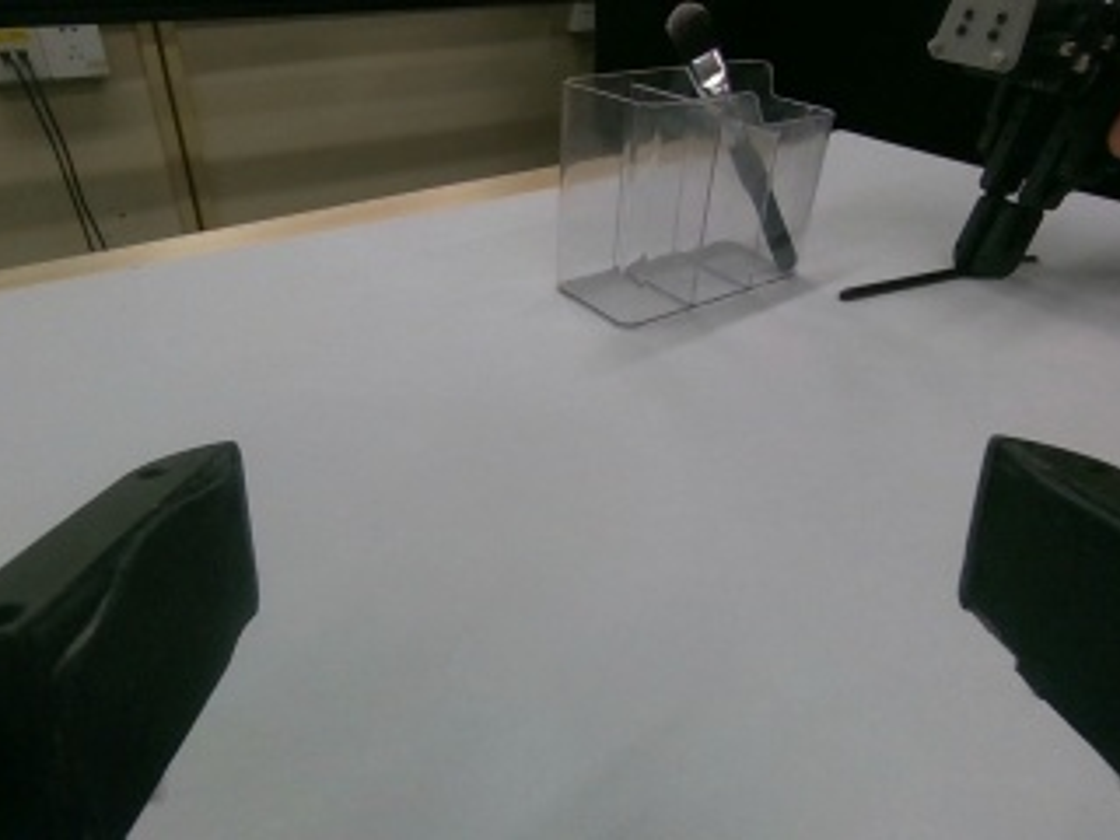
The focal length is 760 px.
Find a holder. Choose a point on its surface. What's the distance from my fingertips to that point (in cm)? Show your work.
Where the fingertips would meet: pixel (597, 470), depth: about 11.4 cm
Holder: pixel (687, 166), depth: about 32.6 cm
Forward = object depth - fingertip depth = 32.6 - 11.4 = 21.2 cm
Right of the fingertips: about 5.7 cm
Down from the fingertips: about -11.7 cm
Total distance = sqrt(forward^2 + right^2 + down^2) = sqrt(21.2^2 + 5.7^2 + (-11.7)^2) = 24.9 cm
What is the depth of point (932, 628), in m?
0.212
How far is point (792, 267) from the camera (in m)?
0.406
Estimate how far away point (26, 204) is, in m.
1.232
